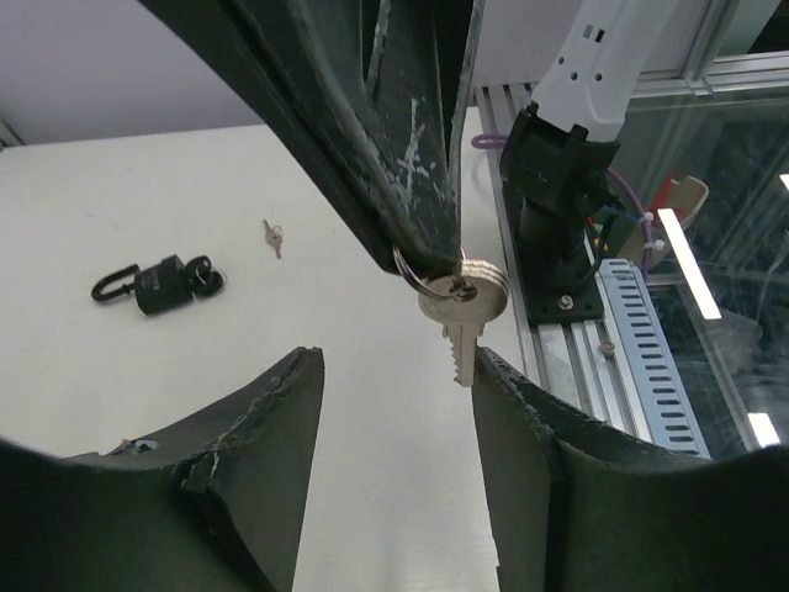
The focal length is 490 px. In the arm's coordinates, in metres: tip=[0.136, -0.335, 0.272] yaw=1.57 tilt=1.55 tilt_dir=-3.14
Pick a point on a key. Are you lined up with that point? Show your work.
Key: at (464, 320)
Spot straight below the gripper: (395, 359)
Error right in the picture: about 0.020 m
Error up in the picture: about -0.015 m, after correcting for the viewing angle (in raw pixels, the point is above the landing spot)
Picture right, in the arm's axes = (cos(yaw), sin(yaw)) = (cos(1.57), sin(1.57)) = (0.001, 1.000)
Picture up, in the arm's axes = (-sin(yaw), cos(yaw)) = (-1.000, 0.001)
Move = error right * picture right + error up * picture up = 0.020 * (0.001, 1.000) + (-0.015) * (-1.000, 0.001) = (0.015, 0.020) m
Goal = tip + move = (0.136, -0.335) + (0.015, 0.020) = (0.151, -0.315) m
Distance to move = sqrt(0.015^2 + 0.020^2) = 0.025 m
Lined up (within 0.02 m)? 0.025 >= 0.02, so no
